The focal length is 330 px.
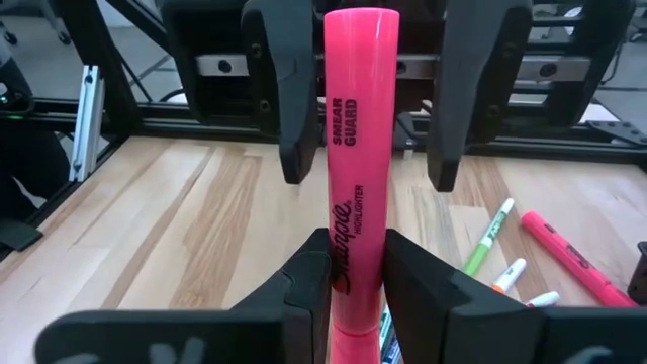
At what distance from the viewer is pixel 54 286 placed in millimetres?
298

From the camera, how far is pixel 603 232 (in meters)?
0.347

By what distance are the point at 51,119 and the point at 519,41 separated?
62.0cm

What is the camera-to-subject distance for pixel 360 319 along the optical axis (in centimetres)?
9.7

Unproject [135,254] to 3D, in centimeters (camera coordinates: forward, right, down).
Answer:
(32.6, -18.8, 7.1)

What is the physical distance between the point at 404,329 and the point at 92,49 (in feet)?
1.630

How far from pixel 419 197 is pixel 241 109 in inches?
10.78

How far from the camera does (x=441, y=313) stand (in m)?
0.061

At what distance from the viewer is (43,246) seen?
1.092 ft

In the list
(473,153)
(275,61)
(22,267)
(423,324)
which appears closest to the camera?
(423,324)

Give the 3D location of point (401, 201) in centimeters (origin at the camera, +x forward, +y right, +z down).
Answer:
(38.4, 9.0, 2.2)

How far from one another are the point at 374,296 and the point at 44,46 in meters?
3.620

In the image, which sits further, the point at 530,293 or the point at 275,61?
the point at 530,293

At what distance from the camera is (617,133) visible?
0.454 meters

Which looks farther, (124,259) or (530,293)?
(124,259)

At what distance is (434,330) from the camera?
0.213 feet

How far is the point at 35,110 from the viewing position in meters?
0.518

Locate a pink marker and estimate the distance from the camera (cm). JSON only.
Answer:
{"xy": [360, 120], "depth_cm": 7.9}
